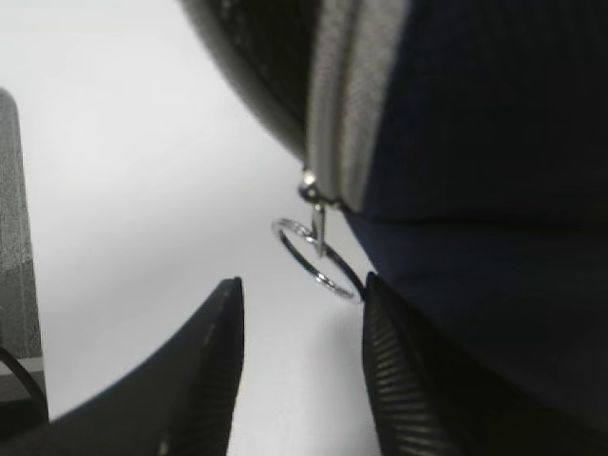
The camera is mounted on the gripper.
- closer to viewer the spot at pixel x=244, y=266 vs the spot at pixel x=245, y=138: The spot at pixel x=244, y=266
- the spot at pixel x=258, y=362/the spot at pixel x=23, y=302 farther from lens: The spot at pixel x=23, y=302
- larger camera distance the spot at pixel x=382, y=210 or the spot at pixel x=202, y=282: The spot at pixel x=202, y=282
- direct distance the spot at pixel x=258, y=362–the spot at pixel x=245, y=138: 110 mm
